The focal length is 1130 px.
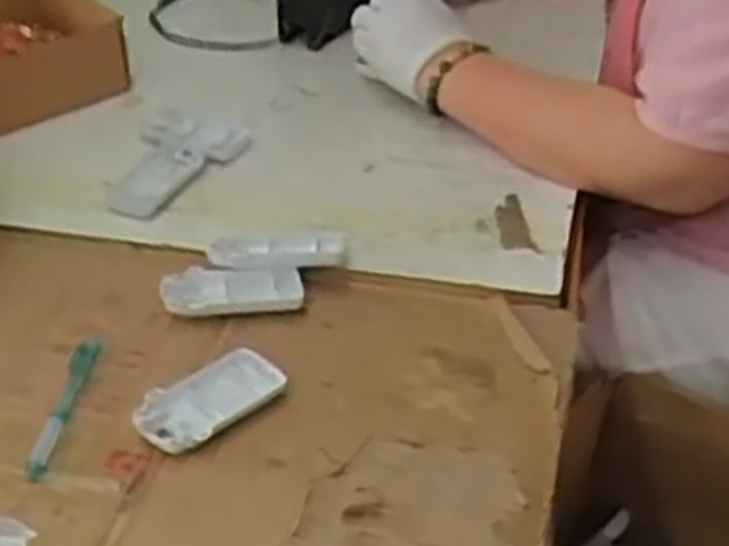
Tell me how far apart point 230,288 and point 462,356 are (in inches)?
6.32

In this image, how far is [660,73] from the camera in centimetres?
80.8

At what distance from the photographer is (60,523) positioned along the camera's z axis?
60.6 centimetres

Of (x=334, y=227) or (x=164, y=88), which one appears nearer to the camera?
(x=334, y=227)

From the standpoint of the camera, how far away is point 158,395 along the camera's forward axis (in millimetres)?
660

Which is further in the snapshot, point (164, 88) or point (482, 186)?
point (164, 88)

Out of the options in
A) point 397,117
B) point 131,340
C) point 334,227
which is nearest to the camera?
point 131,340

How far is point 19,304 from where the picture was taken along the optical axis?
0.766m

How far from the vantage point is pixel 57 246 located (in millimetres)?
812

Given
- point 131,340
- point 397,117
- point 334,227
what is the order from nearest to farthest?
point 131,340 < point 334,227 < point 397,117

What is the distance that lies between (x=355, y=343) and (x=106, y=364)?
0.161 metres

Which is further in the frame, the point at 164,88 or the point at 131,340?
the point at 164,88

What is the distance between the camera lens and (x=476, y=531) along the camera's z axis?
0.615 metres

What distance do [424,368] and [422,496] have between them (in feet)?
0.345

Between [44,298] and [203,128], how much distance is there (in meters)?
0.222

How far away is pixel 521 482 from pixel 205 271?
10.39 inches

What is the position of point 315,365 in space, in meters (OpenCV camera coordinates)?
(-0.031, 0.059, 0.713)

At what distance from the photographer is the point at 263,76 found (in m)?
0.995

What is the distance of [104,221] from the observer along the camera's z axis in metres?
0.833

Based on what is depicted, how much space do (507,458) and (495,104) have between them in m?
0.316

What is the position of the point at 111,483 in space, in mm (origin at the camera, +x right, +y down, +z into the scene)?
(-144, 120, 626)

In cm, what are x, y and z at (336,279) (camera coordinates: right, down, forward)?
(-2.0, 0.5, 76.9)

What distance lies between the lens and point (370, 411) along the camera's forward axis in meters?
0.683
